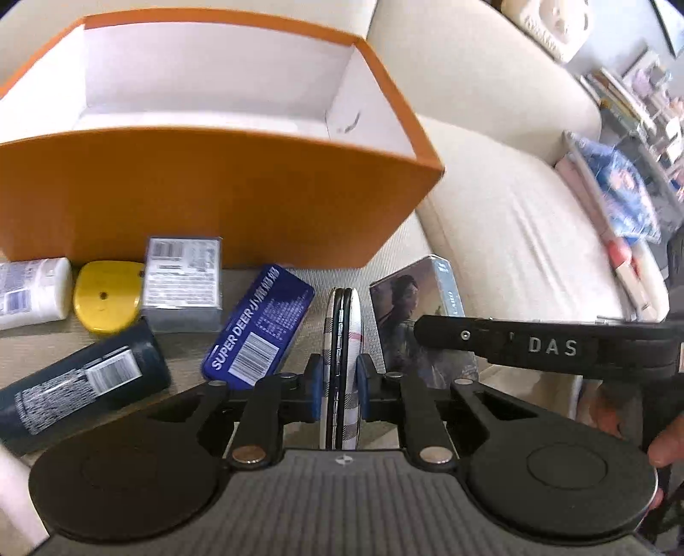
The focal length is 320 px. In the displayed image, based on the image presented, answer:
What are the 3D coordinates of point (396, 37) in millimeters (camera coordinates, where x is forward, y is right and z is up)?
(382, 84, 405)

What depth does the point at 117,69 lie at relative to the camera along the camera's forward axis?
193 mm

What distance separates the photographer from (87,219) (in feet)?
0.427

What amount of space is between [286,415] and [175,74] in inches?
12.70

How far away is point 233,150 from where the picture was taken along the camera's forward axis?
0.399 feet

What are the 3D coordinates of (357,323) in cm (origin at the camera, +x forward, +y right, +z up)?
(13.8, 0.6, -1.3)

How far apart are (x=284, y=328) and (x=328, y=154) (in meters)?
0.105

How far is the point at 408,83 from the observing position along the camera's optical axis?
45.0 cm

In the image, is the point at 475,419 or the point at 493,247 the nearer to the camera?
the point at 475,419

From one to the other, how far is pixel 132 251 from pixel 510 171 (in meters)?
0.596

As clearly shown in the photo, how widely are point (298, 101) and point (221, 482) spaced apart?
0.346 metres

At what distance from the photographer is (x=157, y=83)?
0.228 m

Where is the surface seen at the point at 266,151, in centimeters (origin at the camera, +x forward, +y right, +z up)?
(12.6, -3.3, 6.2)

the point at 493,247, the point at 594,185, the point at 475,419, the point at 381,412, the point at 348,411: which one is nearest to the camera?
the point at 475,419

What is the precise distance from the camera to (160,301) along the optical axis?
14.8 centimetres

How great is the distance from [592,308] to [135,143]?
58.9cm

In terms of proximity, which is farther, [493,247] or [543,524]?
[493,247]

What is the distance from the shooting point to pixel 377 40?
37.9cm

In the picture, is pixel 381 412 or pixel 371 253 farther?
pixel 371 253

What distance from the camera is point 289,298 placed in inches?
7.90

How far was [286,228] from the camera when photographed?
18.6 cm

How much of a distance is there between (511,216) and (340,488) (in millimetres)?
462

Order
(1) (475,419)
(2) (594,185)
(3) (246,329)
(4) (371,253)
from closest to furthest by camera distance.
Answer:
(1) (475,419), (3) (246,329), (4) (371,253), (2) (594,185)
